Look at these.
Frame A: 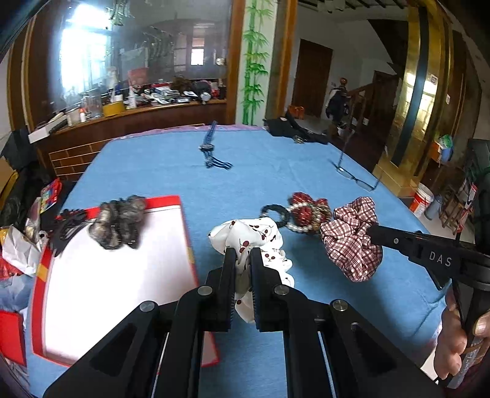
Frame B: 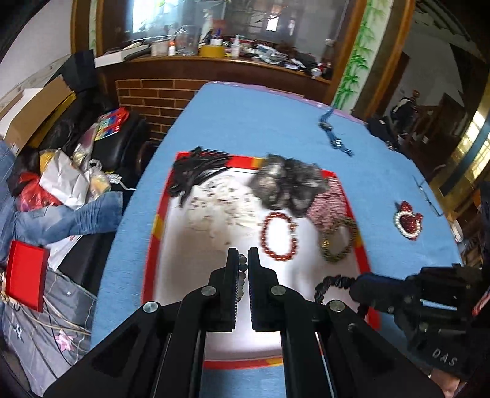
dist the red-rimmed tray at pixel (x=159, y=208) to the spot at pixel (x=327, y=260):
21.7 centimetres
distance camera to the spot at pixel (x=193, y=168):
22.8 centimetres
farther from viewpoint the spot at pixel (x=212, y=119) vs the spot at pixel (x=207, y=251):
the spot at pixel (x=212, y=119)
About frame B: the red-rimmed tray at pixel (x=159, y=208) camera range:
19.7 centimetres
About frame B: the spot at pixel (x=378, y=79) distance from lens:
59.4 centimetres
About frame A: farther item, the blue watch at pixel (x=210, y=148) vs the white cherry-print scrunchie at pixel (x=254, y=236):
the blue watch
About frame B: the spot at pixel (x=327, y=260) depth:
22.3 centimetres
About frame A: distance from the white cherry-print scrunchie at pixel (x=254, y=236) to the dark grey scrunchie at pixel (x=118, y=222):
20.6 centimetres
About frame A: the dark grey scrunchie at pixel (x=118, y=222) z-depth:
22.4 centimetres
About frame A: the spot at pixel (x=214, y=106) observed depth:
77.4 centimetres
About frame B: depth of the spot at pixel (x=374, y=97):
65.8 centimetres
